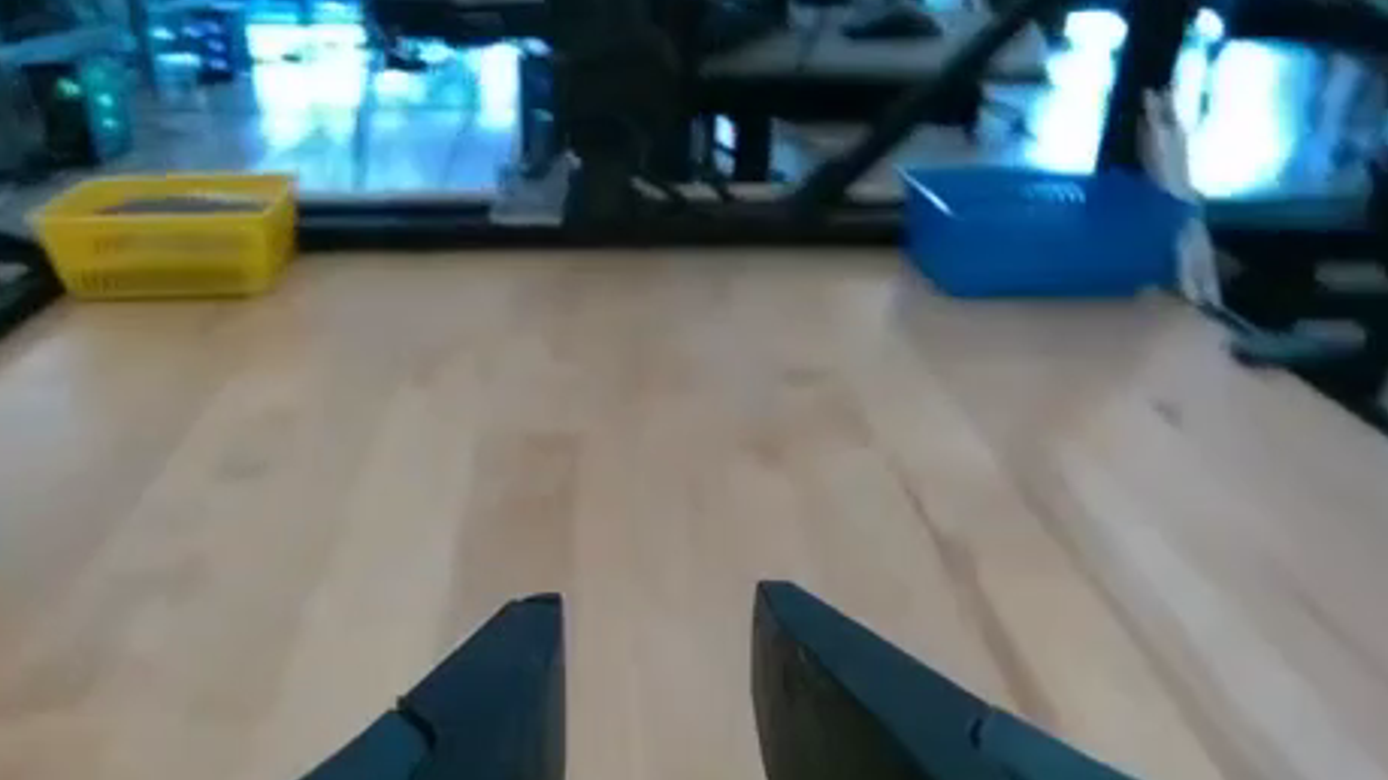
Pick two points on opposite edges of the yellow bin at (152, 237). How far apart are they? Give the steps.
True size: about 15.6 cm
Edge pixels: (40, 235), (294, 235)
Size in the image = 294 - 40 = 254 px
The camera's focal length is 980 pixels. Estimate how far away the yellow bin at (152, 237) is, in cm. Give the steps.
Distance from the camera = focal length * true size / size in the image = 980 * 15.6 / 254 = 60.2 cm
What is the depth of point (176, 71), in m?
4.167
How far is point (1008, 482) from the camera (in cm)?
41.6
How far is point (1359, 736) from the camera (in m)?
0.283
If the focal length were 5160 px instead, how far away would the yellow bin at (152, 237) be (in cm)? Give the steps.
Distance from the camera = focal length * true size / size in the image = 5160 * 15.6 / 254 = 316.9 cm
